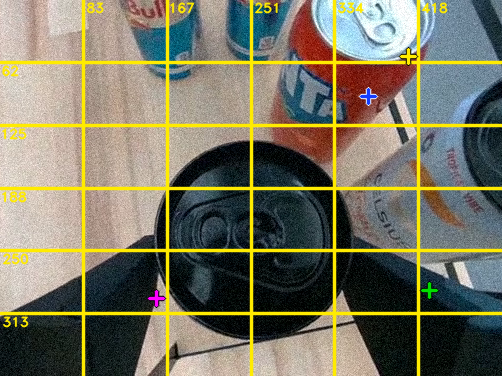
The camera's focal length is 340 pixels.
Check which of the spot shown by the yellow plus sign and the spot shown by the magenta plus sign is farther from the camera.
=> the spot shown by the magenta plus sign
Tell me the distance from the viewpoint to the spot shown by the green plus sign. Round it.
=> 3 inches
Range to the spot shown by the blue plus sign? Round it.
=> 7 inches
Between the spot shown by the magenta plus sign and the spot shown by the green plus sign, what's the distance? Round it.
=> 10 inches
